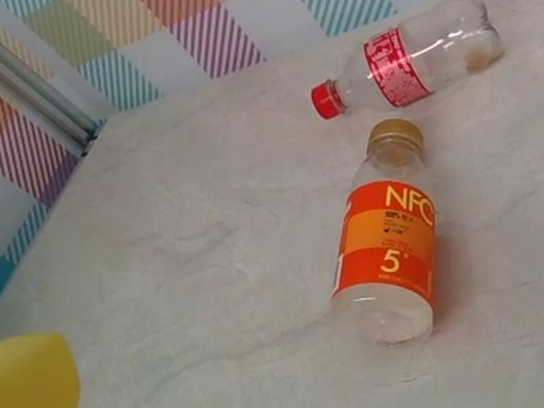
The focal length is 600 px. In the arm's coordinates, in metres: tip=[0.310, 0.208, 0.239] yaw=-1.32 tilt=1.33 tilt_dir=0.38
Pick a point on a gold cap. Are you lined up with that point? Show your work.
Gold cap: pixel (396, 132)
Where the gripper would land if lowered vertically: below the image
Offset right in the image ≈ -0.077 m
Offset up in the image ≈ 0.273 m
Image right, in the arm's axes = (cos(yaw), sin(yaw)) = (cos(-1.32), sin(-1.32)) = (0.248, -0.969)
Image up, in the arm's axes = (-sin(yaw), cos(yaw)) = (0.969, 0.248)
Move = offset right · image right + offset up · image up = -0.077 · (0.248, -0.969) + 0.273 · (0.969, 0.248) = (0.245, 0.142) m
New position = tip + move = (0.310, 0.208) + (0.245, 0.142) = (0.555, 0.350) m
Distance to move = √(0.245² + 0.142²) = 0.283 m
Lined up (within 0.02 m)? 0.283 ≥ 0.02, so no
